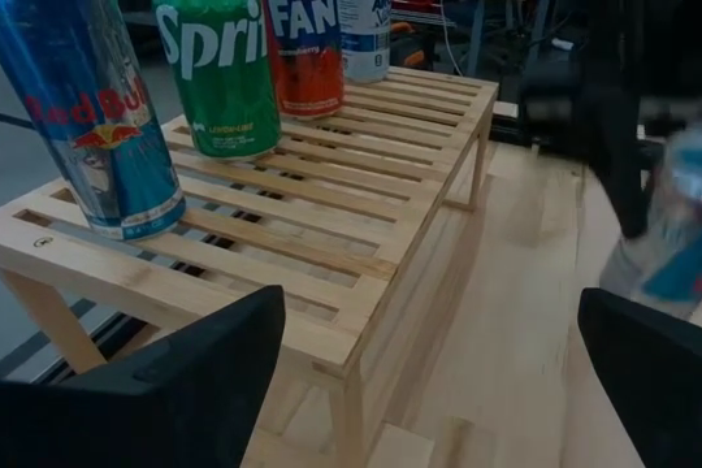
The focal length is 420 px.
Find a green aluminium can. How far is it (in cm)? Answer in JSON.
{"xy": [212, 30], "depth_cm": 24.9}
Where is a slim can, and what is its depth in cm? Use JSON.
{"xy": [59, 40], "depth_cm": 17.4}
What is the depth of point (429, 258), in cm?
49.4
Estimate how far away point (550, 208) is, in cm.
58.1
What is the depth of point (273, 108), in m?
0.309
